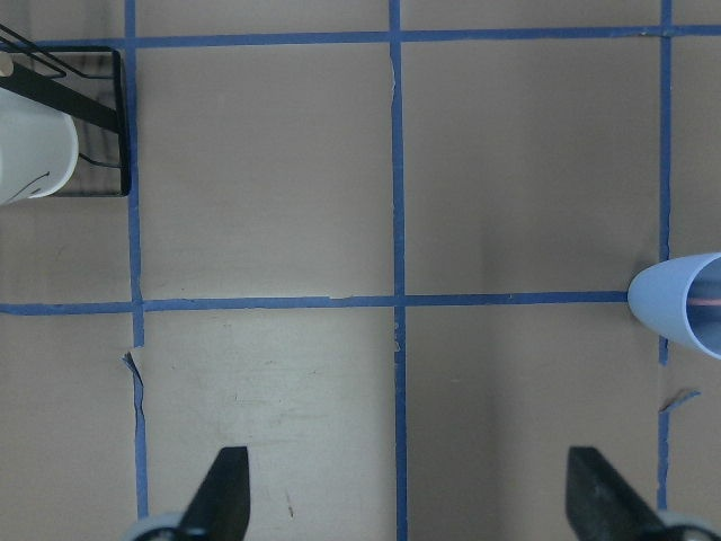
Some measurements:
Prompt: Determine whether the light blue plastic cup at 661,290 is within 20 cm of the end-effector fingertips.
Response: No.

